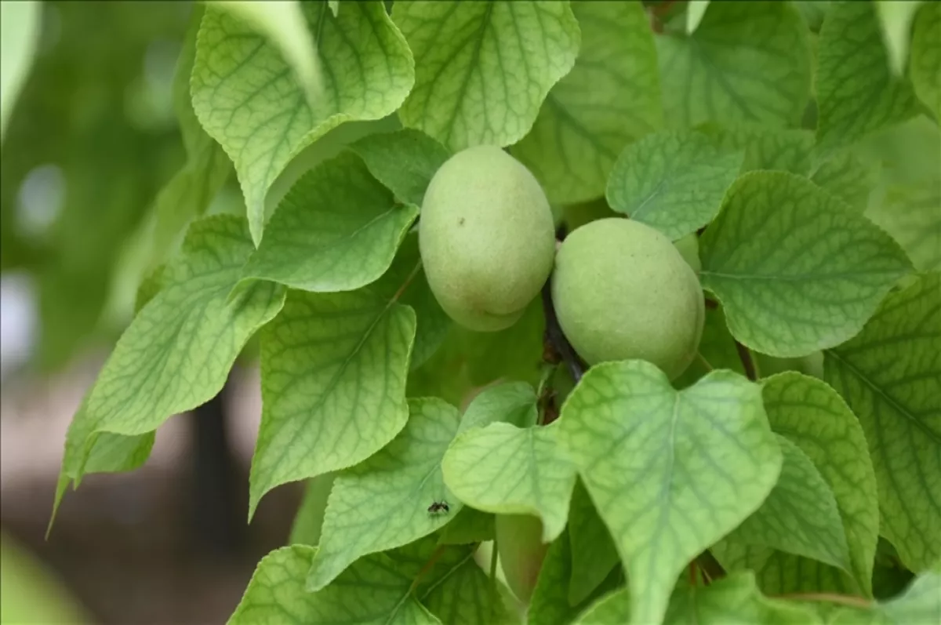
For the twig near (830, 598) versus the green leaf near (175, 346), closer to the camera is the twig.
The shaded leaf near (332, 380) appears at a camera distance of 39.5 cm.
From the lens, the unripe apricot near (485, 238) is about 37.4 cm away.
